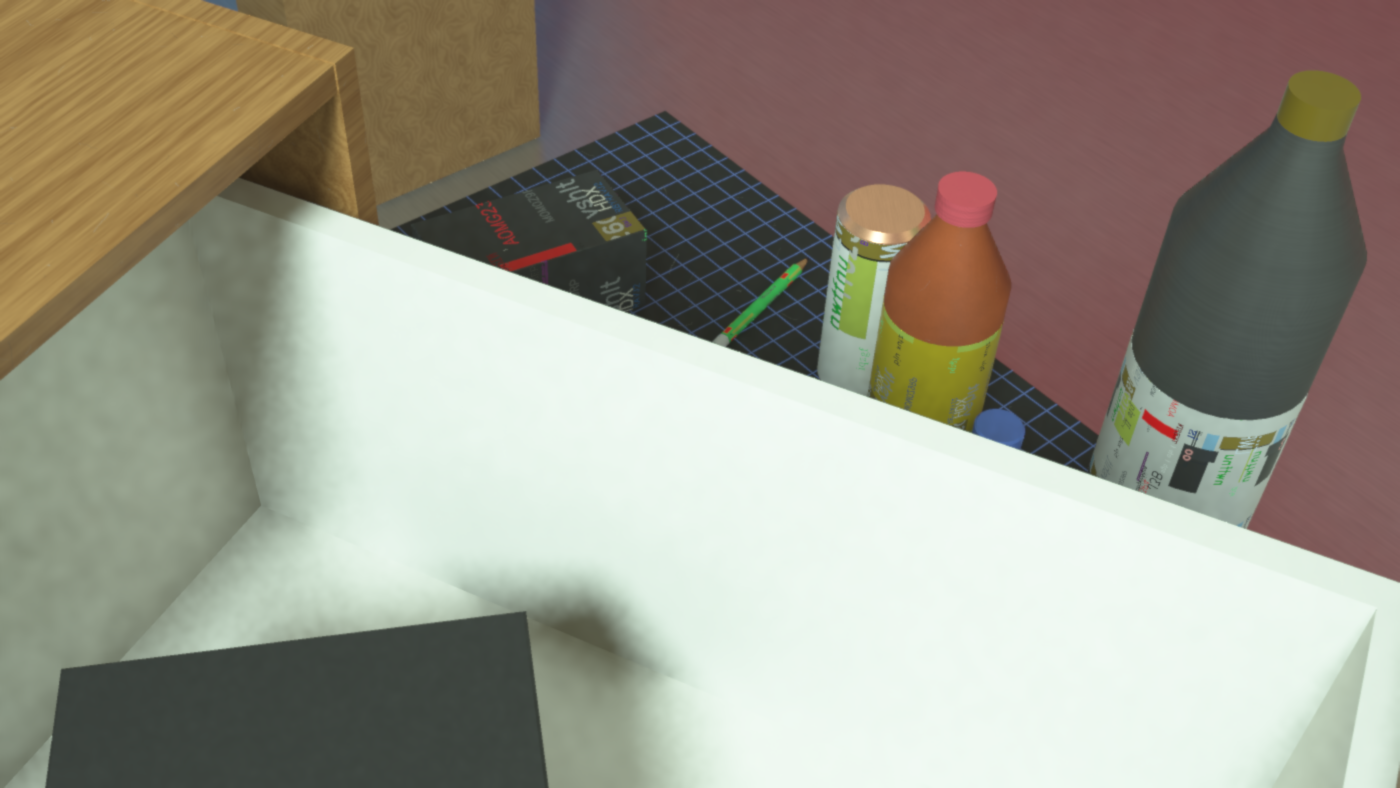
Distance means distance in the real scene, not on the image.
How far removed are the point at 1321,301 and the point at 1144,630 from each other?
41.3 cm

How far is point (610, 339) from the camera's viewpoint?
32.5 cm

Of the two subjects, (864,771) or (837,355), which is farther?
(837,355)

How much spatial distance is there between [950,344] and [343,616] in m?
0.46

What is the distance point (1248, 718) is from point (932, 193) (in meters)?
2.27

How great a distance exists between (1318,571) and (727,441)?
12.2cm

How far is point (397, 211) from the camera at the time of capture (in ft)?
8.01

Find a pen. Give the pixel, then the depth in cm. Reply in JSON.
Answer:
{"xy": [760, 304], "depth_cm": 98.8}

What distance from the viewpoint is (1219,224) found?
672 mm

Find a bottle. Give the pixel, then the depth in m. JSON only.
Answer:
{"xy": [1240, 312], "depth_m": 0.677}

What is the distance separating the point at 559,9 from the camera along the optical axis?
2.89 meters

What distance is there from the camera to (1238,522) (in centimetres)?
78.3

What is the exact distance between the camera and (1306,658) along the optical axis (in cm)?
29.6

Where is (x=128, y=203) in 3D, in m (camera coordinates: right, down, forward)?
(-0.110, -0.037, 0.291)

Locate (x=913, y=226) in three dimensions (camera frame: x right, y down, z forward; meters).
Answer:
(0.120, -0.094, 0.848)

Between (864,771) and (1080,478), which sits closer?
(1080,478)

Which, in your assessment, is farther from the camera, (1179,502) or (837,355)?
(837,355)

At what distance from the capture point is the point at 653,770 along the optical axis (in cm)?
38.1

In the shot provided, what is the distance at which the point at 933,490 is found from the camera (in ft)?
1.02
